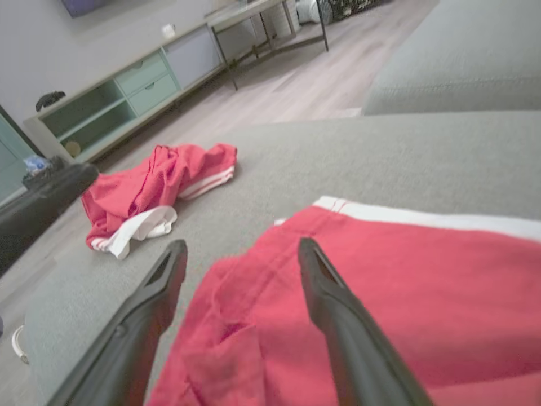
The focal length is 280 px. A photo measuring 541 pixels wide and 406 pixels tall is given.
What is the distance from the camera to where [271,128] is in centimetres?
46.5

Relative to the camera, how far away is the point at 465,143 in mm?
265

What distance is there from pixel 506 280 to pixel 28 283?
1.505 meters

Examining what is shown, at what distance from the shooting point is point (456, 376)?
91mm

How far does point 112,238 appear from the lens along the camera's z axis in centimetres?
31.3

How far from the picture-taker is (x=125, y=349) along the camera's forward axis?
0.060 m

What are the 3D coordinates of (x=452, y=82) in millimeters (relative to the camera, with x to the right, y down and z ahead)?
(276, -184, 462)

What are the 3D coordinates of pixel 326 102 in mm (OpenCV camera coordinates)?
(269, -490, 1445)

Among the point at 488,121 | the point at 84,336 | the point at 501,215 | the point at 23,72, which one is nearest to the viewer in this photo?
the point at 501,215

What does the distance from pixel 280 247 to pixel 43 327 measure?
33.1cm

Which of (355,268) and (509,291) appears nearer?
(509,291)

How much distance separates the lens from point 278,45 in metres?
2.915

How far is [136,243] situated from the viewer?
0.321m

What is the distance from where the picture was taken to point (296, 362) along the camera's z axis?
0.368 feet

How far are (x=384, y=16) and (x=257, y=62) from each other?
1.061 m

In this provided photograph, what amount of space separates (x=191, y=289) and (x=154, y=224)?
4.90 inches

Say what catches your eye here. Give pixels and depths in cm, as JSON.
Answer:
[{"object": "low cabinet", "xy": [131, 96], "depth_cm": 192.4}, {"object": "red cloth", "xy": [440, 299], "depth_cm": 11.0}]

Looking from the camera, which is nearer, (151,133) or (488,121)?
(488,121)
